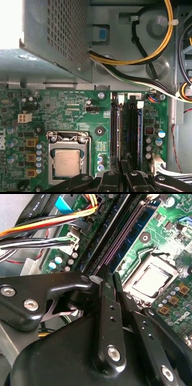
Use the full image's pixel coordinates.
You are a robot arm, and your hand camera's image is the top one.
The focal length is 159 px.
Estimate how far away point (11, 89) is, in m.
0.194
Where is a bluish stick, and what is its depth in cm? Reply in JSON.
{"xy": [139, 131], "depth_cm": 17.1}
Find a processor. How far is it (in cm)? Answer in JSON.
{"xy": [67, 164], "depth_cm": 18.7}
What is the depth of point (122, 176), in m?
0.108
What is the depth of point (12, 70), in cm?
10.3
